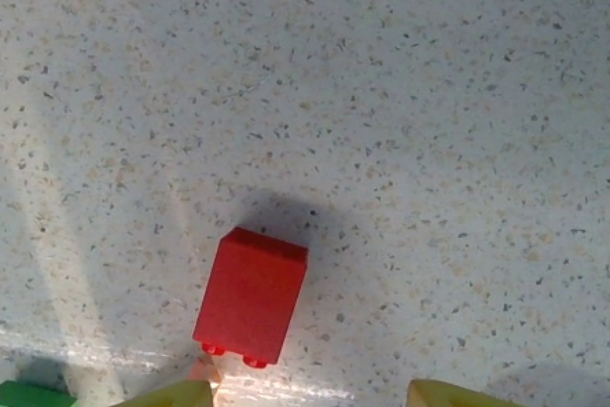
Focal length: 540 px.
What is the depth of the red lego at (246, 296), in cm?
18.8
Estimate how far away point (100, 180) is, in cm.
21.8
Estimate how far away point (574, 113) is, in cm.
21.0
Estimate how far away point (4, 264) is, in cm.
22.2
